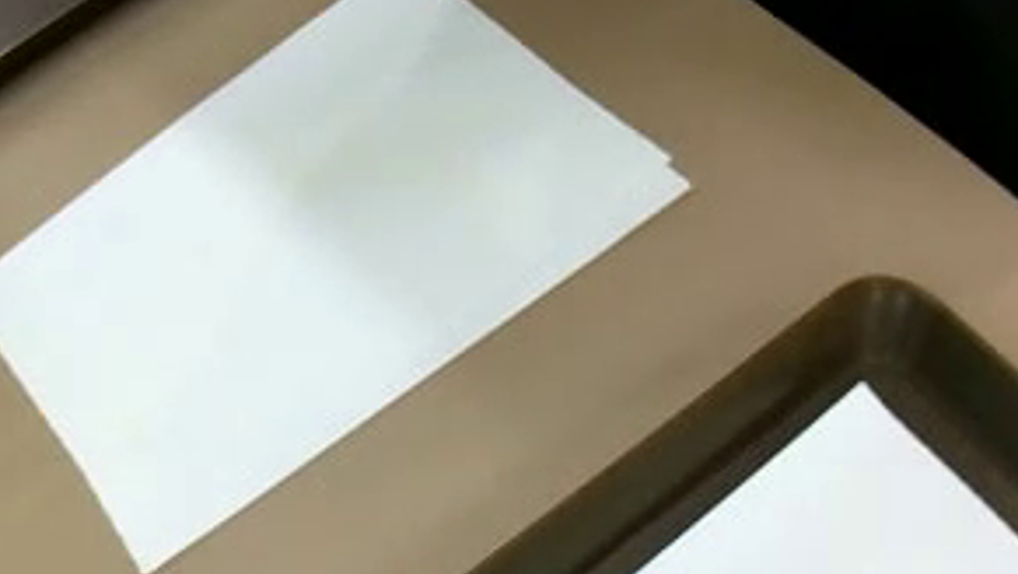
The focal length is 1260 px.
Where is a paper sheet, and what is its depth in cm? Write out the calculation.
Location: (400, 180)
Endpoints: (55, 423), (548, 71)
Span in the image = sqrt((548 - 55)^2 + (423 - 71)^2) = 606 px
Real span ≈ 29.2 cm
Distance = focal length * real span / span in the image = 1260 * 29.2 / 606 = 60.7 cm
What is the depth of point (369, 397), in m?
0.538
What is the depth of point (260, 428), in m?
0.546
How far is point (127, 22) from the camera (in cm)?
70.1
